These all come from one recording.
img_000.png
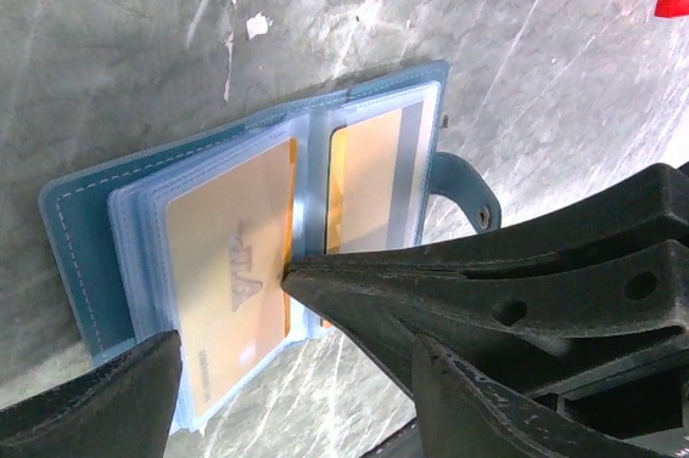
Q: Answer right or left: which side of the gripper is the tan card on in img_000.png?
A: left
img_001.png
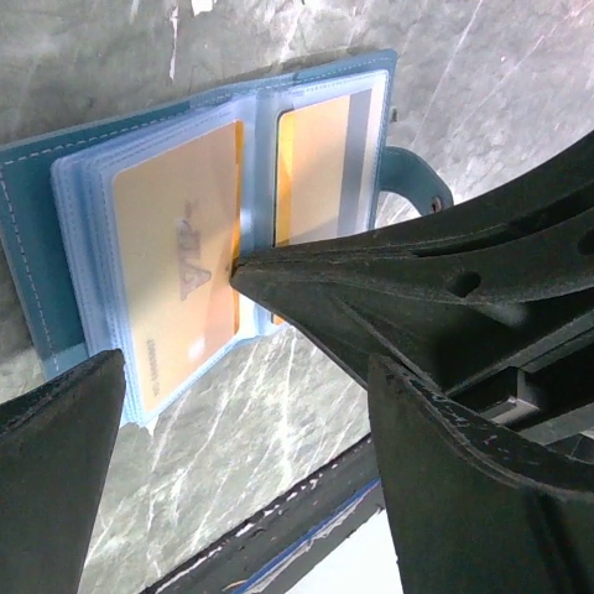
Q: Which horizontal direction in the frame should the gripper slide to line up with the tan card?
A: left
